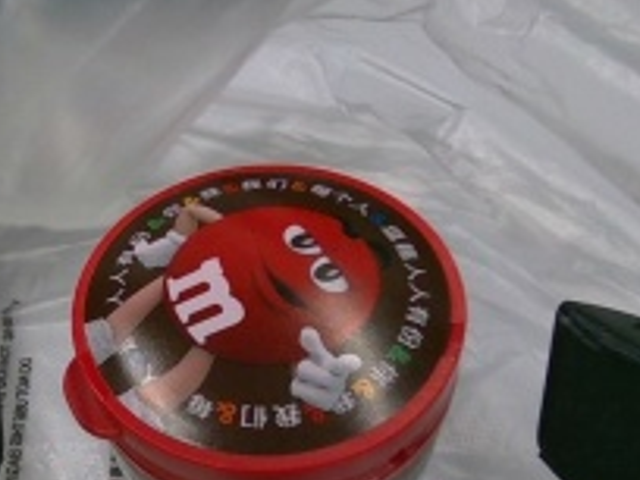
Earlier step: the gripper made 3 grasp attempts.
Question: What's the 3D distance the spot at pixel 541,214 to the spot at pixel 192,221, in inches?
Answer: About 4.4 inches

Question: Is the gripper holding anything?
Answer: No, nothing in view appears to be held by a gripper.

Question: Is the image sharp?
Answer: No, it is rather soft and low in resolution, so the small print is hard to read.

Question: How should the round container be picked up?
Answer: Grip it by its sides and keep it upright, avoiding the tab on the lid so it doesn't pop open.

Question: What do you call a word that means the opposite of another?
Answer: An antonym

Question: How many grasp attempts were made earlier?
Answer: The gripper made 3 grasp attempts.

